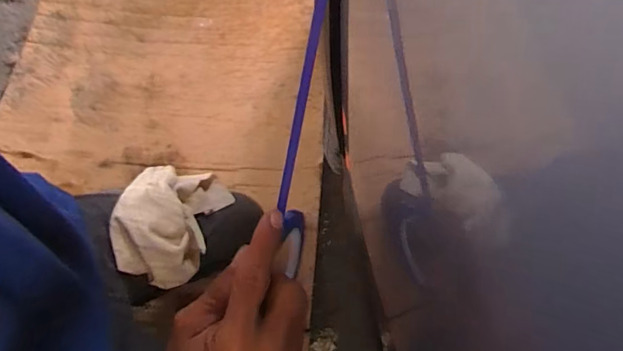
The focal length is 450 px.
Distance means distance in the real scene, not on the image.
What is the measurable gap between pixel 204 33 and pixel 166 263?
656mm

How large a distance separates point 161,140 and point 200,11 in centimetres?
36.7

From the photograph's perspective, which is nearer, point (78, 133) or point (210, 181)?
point (210, 181)

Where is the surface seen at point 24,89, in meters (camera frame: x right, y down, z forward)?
(-0.621, -0.185, 0.962)

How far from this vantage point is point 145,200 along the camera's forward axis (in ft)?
2.00

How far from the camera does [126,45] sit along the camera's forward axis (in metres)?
1.05

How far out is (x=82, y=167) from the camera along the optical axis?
2.932 feet

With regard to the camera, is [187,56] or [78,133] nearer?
[78,133]

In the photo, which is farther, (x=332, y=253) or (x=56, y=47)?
(x=56, y=47)

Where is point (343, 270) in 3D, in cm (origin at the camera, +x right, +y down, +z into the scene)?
(5.7, 16.8, 78.7)

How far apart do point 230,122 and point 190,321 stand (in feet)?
2.35

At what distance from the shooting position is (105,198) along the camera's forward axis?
63.8cm

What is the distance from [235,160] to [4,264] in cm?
56.6

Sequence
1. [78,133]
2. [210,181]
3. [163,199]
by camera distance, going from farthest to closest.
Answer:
[78,133] → [210,181] → [163,199]

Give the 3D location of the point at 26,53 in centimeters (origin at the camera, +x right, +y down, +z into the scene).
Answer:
(-65.3, -27.9, 102.2)

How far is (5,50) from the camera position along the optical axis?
102.8cm

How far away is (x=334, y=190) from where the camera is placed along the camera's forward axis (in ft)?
2.86

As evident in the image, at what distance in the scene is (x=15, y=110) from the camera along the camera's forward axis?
0.94 metres

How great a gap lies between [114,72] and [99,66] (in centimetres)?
3.8

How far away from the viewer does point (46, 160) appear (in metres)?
0.89

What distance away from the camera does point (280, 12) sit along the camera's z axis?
1.07 meters

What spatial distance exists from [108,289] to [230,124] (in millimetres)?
465

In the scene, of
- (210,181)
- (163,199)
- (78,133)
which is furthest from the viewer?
(78,133)
